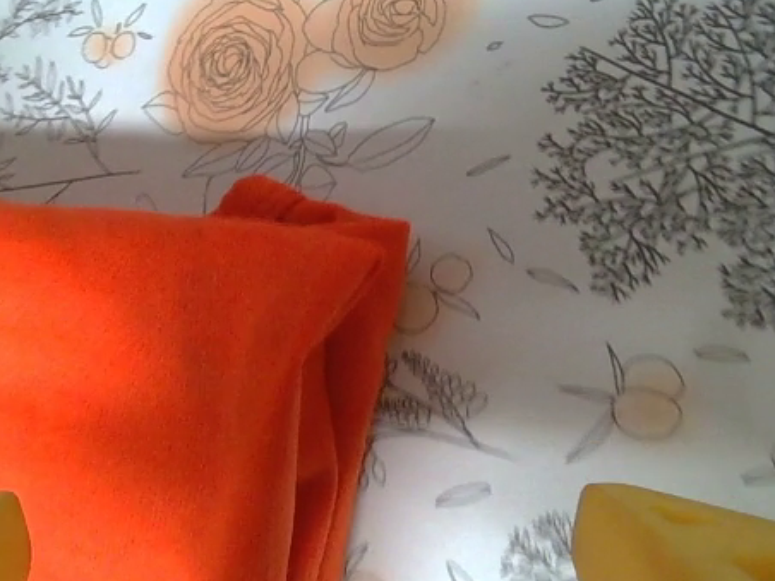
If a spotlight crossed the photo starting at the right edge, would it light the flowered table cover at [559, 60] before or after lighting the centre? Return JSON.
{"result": "before"}
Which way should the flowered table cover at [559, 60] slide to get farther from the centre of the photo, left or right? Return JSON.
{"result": "right"}
